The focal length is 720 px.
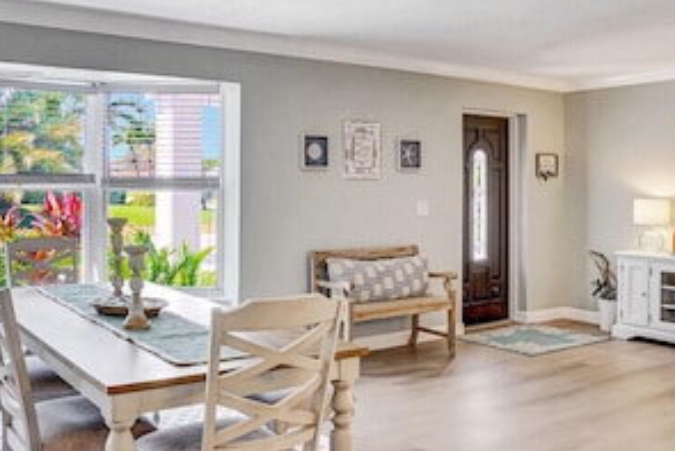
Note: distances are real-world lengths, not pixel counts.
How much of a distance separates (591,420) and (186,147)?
3090 millimetres

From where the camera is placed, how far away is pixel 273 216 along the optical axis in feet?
17.7

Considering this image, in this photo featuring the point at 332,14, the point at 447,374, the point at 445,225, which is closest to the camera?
the point at 332,14

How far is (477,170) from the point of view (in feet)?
23.6

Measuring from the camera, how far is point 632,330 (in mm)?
6795

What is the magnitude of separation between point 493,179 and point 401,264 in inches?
75.1

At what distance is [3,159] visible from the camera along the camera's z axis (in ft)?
14.8

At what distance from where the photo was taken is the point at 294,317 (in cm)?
218

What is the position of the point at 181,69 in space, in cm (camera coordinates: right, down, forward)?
(-107, -107, 477)

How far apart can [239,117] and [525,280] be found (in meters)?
3.61

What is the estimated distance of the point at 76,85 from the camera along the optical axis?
187 inches

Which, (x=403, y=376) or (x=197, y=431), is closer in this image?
(x=197, y=431)

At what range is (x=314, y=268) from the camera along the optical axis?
18.4ft

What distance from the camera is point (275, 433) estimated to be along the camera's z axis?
2.50m

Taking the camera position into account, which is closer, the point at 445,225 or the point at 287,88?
the point at 287,88

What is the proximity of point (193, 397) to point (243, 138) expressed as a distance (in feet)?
10.3

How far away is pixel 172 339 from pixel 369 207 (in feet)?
11.6

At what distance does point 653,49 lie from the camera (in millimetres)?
5860

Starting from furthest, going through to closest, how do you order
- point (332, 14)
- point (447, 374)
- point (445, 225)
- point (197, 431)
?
1. point (445, 225)
2. point (447, 374)
3. point (332, 14)
4. point (197, 431)

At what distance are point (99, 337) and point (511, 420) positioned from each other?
103 inches

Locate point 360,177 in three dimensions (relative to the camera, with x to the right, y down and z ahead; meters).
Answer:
(0.16, -0.40, 5.93)

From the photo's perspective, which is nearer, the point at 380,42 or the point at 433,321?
the point at 380,42

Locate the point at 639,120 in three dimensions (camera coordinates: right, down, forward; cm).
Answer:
(276, -101, 719)
